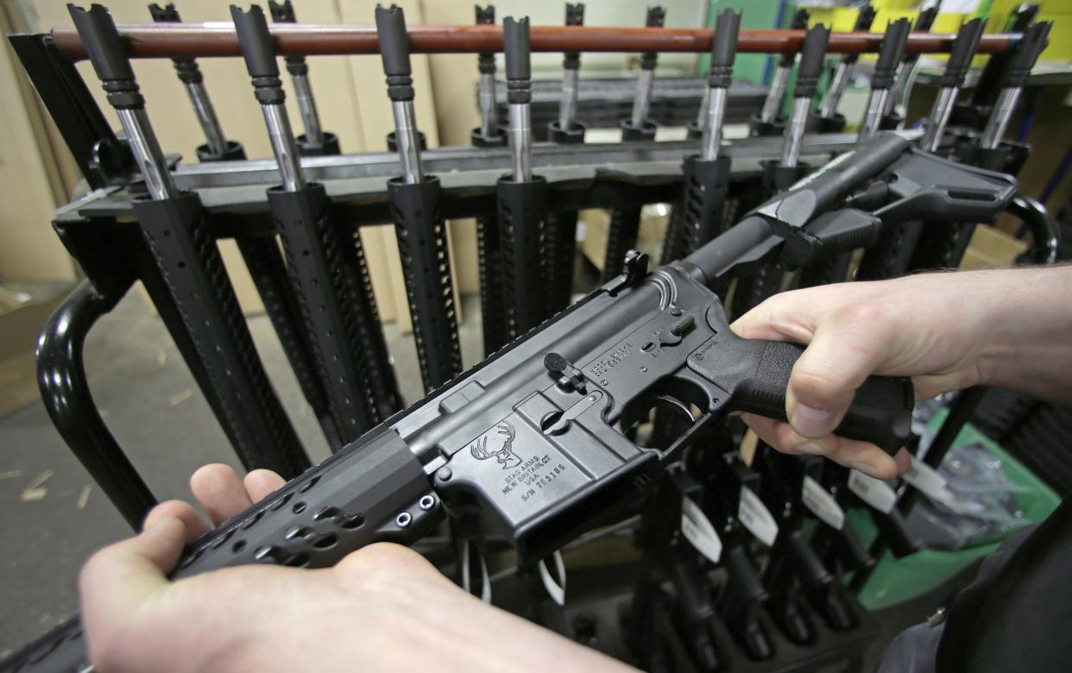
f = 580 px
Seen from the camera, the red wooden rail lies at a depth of 17.4 inches.
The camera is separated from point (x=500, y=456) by 13.8 inches.
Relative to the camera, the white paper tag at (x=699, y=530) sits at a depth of 22.1 inches.
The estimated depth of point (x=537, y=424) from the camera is 14.4 inches.
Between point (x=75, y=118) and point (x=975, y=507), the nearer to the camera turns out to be point (x=75, y=118).
